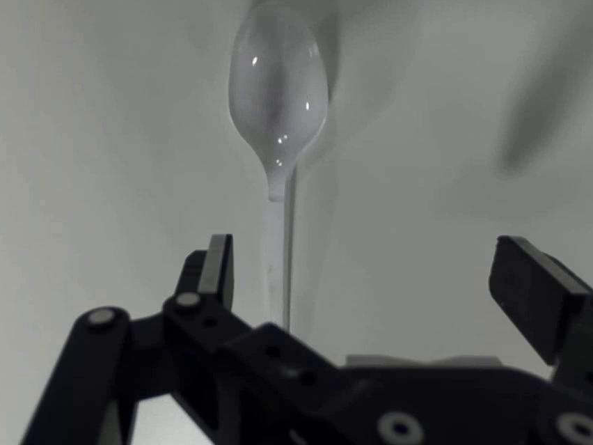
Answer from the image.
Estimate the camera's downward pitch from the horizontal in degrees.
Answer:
72°
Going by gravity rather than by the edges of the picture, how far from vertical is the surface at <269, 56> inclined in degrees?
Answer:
89°
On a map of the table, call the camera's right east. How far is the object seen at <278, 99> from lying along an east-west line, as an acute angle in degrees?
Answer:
88°
